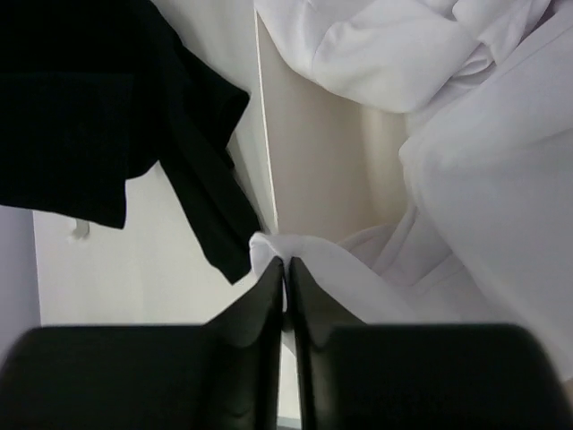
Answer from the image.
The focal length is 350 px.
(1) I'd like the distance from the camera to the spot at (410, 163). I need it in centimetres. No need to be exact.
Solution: 17 centimeters
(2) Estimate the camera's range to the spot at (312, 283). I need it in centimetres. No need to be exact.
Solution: 11 centimeters
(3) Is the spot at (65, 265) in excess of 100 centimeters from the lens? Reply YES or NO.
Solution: NO
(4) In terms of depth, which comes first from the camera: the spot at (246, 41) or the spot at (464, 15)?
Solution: the spot at (464, 15)
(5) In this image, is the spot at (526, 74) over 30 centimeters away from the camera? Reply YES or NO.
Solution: NO
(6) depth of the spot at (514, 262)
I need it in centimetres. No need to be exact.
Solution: 14 centimeters
